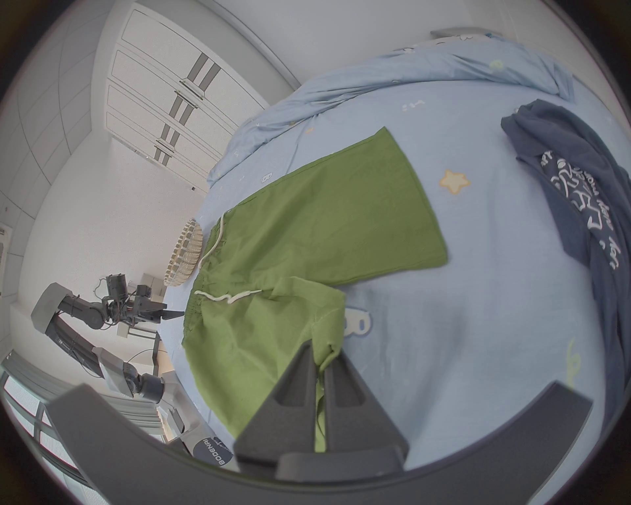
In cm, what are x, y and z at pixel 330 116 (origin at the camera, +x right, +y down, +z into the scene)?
(4.6, -39.8, 41.1)

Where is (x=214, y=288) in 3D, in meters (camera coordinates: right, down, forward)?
(-0.229, 0.081, 0.350)

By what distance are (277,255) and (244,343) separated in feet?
0.460

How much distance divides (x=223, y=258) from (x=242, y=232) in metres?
0.076

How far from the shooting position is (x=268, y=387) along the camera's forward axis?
17.6 cm

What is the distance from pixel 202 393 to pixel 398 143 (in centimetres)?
52.3

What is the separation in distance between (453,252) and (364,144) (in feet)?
0.781

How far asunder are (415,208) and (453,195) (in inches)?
1.86

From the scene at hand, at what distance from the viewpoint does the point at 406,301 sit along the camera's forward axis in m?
0.145

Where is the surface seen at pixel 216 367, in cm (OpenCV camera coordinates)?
(-18.1, 21.1, 25.0)

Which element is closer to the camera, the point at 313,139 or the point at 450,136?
the point at 450,136

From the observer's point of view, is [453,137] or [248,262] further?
[248,262]

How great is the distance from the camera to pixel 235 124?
3.373 ft

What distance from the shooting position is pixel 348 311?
0.580 feet

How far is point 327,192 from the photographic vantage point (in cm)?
26.2

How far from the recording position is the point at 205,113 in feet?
3.032

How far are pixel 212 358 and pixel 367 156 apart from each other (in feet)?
1.510

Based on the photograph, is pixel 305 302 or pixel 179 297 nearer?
pixel 305 302

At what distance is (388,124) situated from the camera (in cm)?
25.3

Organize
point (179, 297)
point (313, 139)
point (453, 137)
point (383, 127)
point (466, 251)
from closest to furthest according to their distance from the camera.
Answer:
point (466, 251), point (453, 137), point (383, 127), point (313, 139), point (179, 297)

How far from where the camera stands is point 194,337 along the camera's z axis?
0.303 m

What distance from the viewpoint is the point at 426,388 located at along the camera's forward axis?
10.1cm

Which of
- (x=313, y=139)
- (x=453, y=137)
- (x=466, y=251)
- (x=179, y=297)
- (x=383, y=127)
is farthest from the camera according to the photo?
(x=179, y=297)
